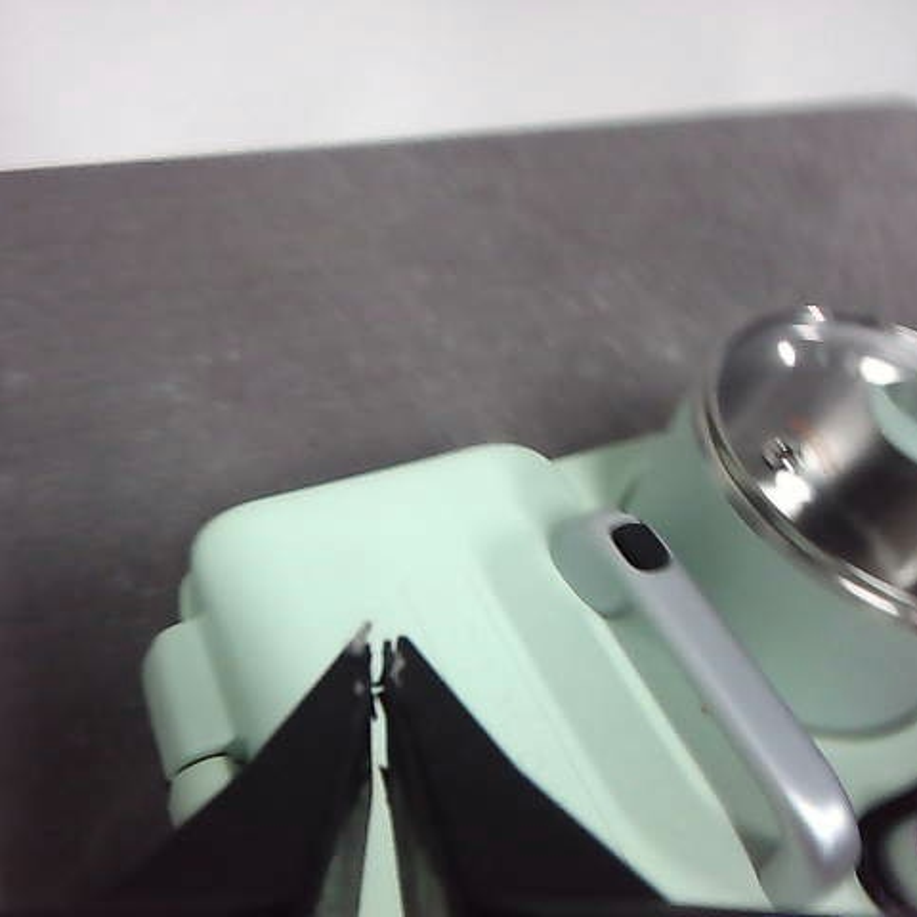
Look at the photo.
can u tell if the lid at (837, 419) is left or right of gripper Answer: Confirmed: right.
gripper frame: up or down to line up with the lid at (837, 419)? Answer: It's down.
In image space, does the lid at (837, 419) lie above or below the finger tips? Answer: The lid at (837, 419) appears above the finger tips in the image.
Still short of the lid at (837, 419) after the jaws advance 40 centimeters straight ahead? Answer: No.
